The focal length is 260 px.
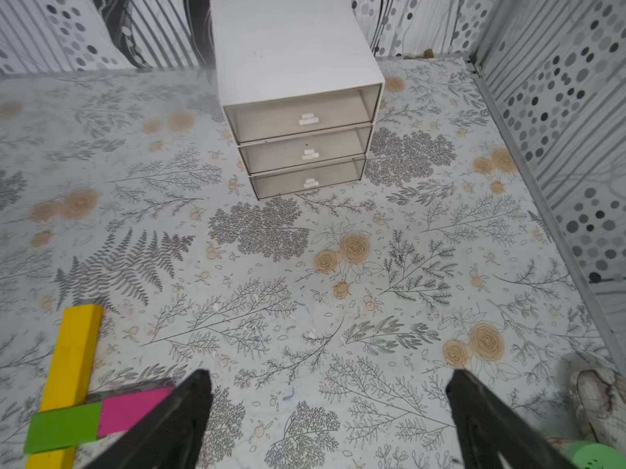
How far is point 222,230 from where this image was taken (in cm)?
35.2

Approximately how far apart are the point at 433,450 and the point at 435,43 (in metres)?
0.625

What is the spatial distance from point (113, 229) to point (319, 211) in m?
0.264

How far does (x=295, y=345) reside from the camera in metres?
0.295

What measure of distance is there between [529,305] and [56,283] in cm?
56.8

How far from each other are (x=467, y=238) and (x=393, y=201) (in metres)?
0.111

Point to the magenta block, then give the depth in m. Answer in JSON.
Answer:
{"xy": [133, 407], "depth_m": 0.264}

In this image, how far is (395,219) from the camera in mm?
358

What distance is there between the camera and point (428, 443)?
257 mm

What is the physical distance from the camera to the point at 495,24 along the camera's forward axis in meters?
0.476

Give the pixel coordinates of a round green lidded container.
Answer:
(597, 456)

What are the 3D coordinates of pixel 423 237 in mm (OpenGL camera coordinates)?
(150, -4, -347)

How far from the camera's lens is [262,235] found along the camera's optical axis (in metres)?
0.348

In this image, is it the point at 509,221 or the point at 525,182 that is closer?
the point at 509,221

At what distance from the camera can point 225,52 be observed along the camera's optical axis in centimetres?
27.4

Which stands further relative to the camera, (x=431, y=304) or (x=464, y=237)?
(x=464, y=237)

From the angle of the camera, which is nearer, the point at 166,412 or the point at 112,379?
the point at 166,412

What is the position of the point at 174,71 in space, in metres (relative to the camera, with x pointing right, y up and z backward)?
(-0.237, 0.264, -0.473)

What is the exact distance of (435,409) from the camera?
0.879ft
